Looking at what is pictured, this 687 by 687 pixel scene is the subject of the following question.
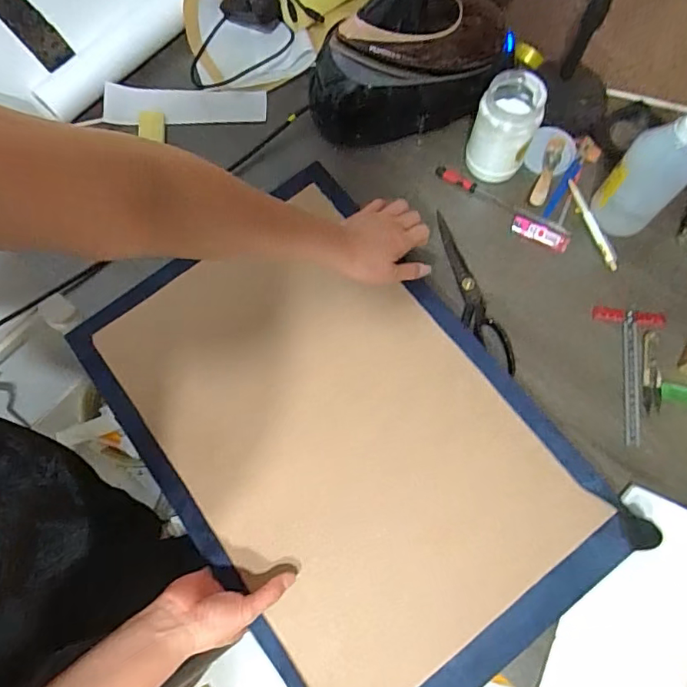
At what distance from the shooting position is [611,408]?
60.3cm

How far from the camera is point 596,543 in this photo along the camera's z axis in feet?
1.759

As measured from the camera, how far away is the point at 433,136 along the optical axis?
72.9cm

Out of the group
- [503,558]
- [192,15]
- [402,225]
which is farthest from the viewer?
[192,15]

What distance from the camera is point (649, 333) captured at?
62.4cm

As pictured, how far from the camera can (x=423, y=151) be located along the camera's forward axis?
725 mm

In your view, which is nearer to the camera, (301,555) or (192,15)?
(301,555)

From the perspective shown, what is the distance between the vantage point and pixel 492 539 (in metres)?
0.547

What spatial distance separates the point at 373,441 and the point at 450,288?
0.719ft

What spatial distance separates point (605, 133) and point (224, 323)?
578 mm

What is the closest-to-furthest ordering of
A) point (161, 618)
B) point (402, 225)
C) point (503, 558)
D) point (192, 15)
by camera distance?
point (161, 618) → point (503, 558) → point (402, 225) → point (192, 15)

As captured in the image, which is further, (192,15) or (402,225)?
(192,15)

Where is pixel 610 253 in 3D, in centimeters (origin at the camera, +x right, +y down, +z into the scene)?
(34.3, -11.6, 65.5)

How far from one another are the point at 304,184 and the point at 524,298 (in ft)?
1.081

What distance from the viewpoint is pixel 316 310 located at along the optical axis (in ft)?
2.090

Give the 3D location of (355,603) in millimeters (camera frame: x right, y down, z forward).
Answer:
(13, 278, 544)

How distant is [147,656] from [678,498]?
55.9 cm

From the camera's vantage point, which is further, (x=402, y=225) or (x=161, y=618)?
(x=402, y=225)

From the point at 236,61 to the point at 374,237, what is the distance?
488 mm

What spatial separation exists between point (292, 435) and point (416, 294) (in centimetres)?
22.6

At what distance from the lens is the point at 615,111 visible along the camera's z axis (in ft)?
2.385

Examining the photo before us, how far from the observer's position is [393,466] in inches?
22.93

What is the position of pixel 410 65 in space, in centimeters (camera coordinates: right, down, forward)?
(8.5, -35.2, 64.5)
